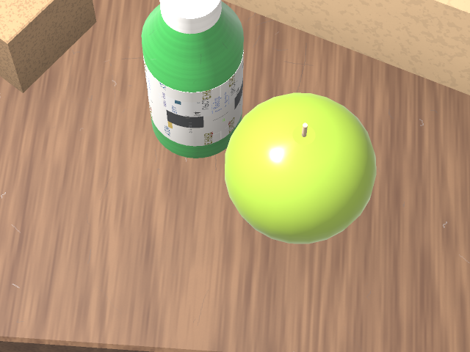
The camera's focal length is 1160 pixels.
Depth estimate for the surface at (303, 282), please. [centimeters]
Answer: 62.4 cm from the camera.
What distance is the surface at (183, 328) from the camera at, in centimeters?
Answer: Roughly 61.2 cm from the viewpoint.
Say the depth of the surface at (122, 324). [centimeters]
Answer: I'd estimate 61.3 cm.
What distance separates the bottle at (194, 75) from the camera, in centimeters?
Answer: Maybe 57.8 cm.
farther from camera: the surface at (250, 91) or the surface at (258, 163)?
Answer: That would be the surface at (250, 91).
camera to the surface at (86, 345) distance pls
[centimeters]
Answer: The depth is 60.9 cm.
